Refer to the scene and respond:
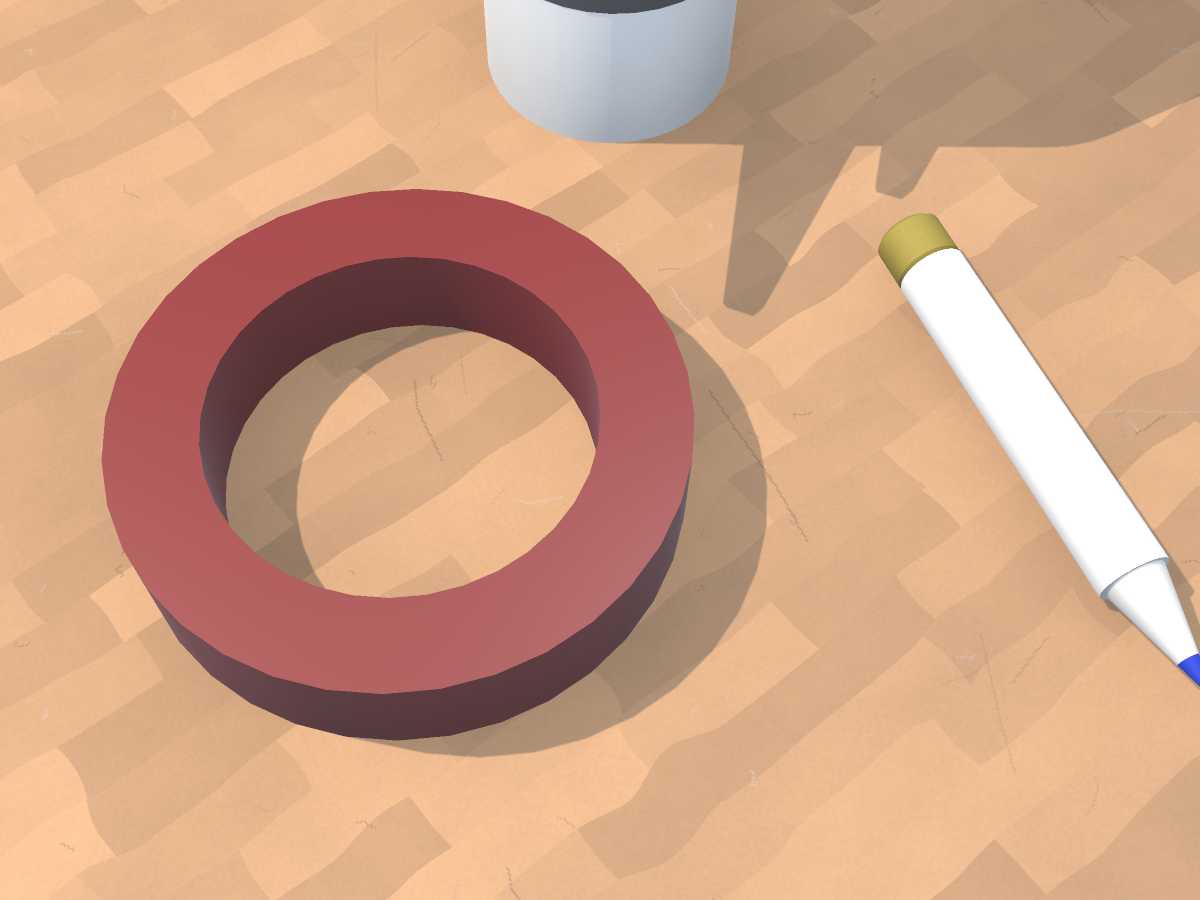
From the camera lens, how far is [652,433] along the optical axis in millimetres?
273

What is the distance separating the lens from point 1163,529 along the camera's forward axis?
0.291 metres

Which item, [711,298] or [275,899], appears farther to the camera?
[711,298]

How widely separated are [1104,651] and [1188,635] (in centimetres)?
1.6

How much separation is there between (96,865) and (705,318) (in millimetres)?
164

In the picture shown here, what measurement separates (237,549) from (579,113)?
0.136 metres

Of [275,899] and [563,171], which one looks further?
[563,171]

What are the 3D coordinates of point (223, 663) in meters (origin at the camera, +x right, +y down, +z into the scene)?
(-0.067, 0.038, 0.255)

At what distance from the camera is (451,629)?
0.826ft

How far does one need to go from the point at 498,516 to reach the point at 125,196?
0.121 meters

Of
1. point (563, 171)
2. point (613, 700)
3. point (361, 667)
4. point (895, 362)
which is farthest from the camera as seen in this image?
point (563, 171)

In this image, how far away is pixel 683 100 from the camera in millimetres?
337

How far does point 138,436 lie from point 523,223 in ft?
0.289

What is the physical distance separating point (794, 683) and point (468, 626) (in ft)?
0.213

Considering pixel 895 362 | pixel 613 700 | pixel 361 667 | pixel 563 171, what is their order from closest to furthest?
pixel 361 667, pixel 613 700, pixel 895 362, pixel 563 171

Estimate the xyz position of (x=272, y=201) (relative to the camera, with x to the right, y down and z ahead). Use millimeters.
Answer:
(-75, -57, 331)

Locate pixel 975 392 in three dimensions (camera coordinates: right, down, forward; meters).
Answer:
(0.078, -0.012, 0.297)

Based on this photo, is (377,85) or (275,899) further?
(377,85)

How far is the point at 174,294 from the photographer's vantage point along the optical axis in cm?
28.7

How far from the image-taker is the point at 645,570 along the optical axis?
0.261m

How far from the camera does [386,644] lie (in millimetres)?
250

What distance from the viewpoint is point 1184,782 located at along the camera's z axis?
0.265 metres

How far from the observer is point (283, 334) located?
11.67 inches
